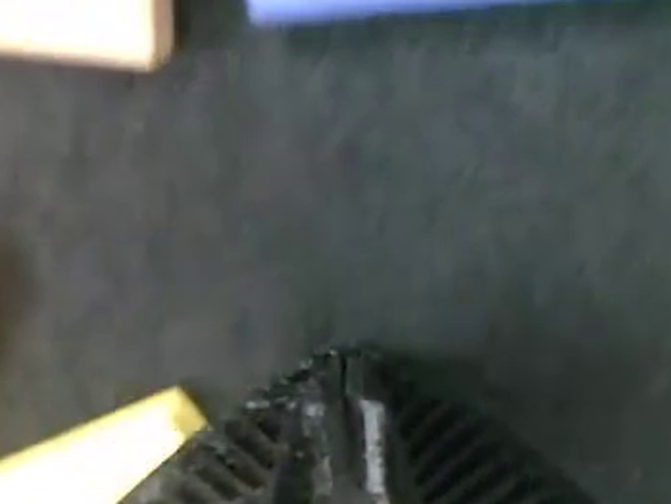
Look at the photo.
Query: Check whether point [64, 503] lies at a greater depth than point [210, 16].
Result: yes
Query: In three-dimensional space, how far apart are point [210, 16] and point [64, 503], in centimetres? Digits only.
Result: 7.3
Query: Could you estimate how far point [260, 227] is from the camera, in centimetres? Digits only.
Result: 11.0
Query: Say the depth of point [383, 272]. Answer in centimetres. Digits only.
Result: 11.2
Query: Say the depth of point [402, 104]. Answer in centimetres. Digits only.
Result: 10.3
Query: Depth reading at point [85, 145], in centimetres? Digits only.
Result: 10.7
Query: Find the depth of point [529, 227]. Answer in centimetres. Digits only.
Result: 10.9
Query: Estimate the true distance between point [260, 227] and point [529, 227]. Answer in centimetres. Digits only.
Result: 3.4
